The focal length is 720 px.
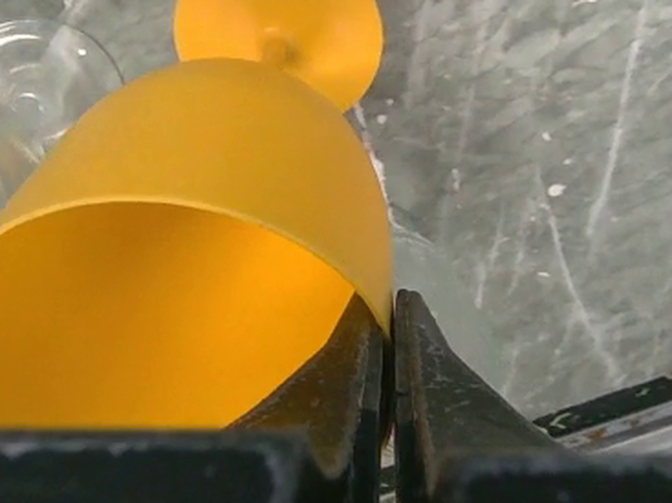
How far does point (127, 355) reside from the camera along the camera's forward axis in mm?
164

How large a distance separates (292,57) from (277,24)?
12mm

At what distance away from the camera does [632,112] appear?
1.103 feet

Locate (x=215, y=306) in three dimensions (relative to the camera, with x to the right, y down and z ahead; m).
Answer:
(-0.029, 0.013, 0.178)

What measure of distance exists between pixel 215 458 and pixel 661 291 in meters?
0.391

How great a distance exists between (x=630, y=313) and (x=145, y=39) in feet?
0.928

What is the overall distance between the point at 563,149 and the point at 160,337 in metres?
0.239

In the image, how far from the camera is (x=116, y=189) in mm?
106

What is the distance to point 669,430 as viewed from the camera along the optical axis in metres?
0.421

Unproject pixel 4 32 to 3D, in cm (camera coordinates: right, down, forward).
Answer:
(-13.5, -9.0, 29.9)

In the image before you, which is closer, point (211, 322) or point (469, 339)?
point (211, 322)

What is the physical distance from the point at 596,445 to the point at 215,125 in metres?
0.372

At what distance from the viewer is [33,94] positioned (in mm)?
310

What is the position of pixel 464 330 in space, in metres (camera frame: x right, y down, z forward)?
(0.068, 0.041, 0.376)

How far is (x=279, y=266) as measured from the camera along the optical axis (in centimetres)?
18.6

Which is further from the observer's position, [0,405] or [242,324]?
[242,324]

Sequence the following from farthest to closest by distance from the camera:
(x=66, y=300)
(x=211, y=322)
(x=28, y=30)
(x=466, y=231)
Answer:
(x=466, y=231), (x=28, y=30), (x=211, y=322), (x=66, y=300)

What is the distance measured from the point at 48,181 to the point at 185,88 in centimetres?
3.3

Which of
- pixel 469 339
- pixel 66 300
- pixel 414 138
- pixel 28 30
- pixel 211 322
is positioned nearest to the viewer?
pixel 66 300

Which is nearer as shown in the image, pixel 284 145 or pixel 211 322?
pixel 284 145

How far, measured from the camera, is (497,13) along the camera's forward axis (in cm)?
31.2

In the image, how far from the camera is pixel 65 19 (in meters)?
0.299

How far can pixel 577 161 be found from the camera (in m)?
0.344
